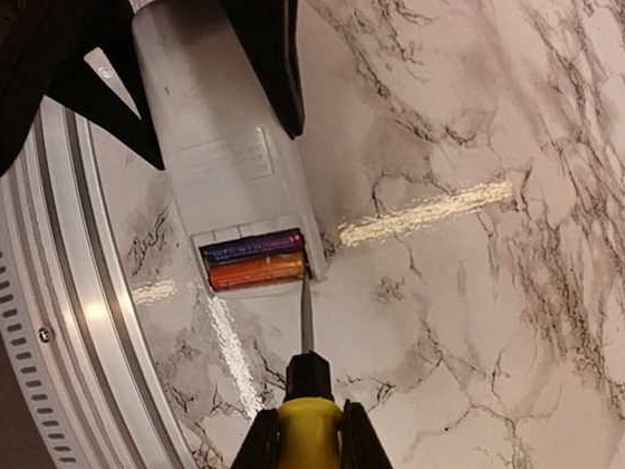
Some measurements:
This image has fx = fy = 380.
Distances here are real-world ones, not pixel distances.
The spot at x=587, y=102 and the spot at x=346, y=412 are 24.6 centimetres apart.
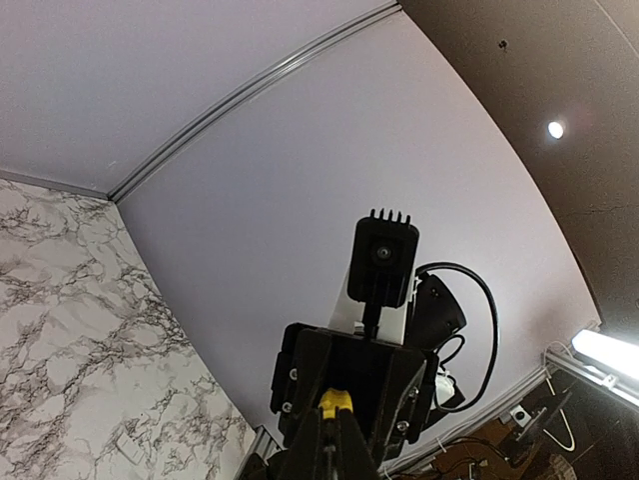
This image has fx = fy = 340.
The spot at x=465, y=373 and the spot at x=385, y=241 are 69.4 centimetres apart.
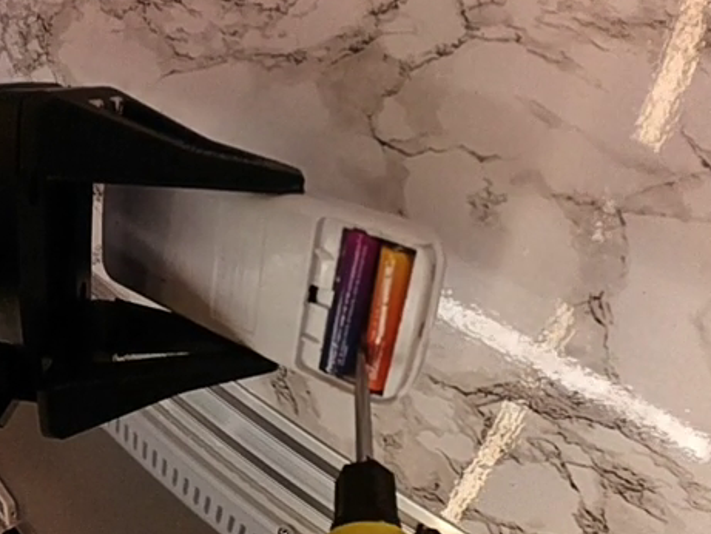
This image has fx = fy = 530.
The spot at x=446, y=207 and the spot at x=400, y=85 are 5.5 centimetres apart.
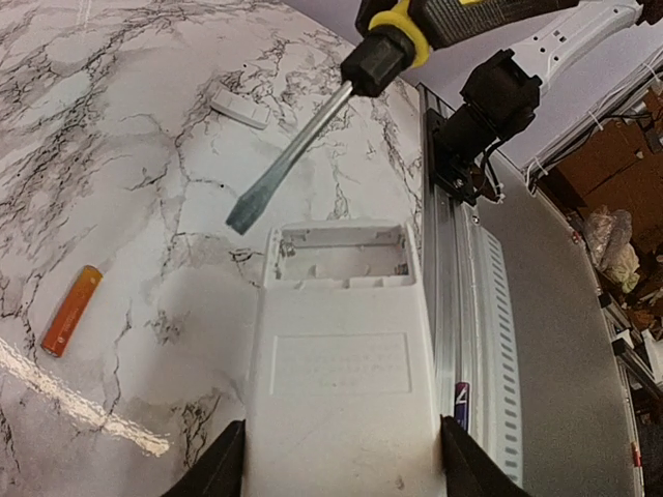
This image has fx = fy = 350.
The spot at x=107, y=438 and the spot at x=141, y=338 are 4.8 centimetres apart.
